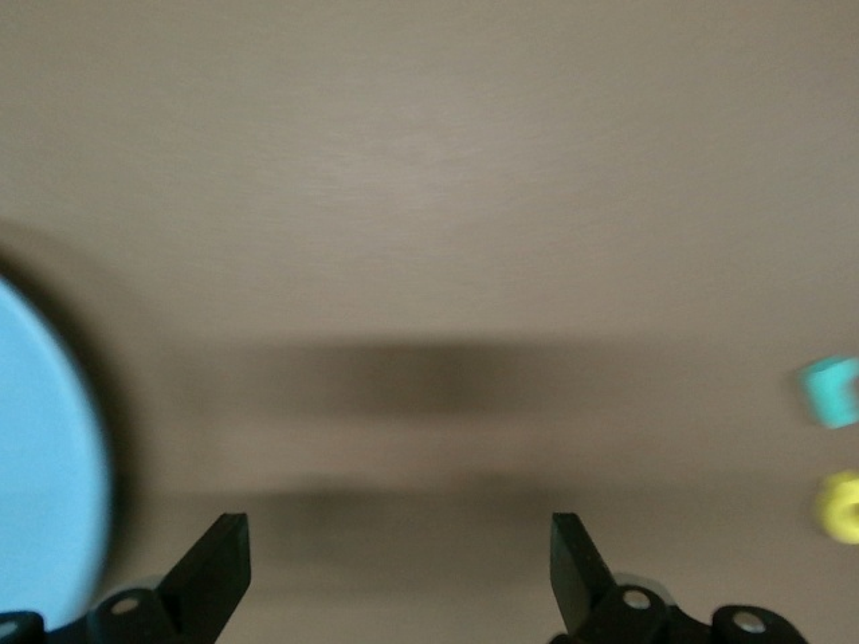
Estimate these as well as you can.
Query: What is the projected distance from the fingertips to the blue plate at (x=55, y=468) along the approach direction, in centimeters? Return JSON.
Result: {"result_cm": 3.1}
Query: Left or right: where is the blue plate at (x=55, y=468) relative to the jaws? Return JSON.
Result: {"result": "left"}
